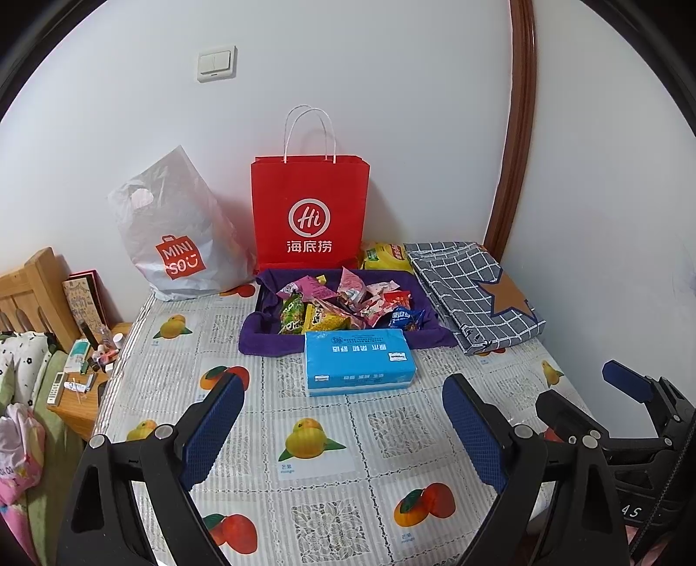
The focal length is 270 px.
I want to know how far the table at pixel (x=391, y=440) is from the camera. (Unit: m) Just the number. 0.324
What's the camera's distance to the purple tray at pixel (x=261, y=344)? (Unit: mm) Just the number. 418
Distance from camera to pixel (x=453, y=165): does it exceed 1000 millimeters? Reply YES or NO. NO
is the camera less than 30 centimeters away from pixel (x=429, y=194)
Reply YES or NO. NO
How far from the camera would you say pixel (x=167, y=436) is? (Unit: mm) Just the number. 65
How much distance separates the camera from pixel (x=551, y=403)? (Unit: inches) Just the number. 4.2
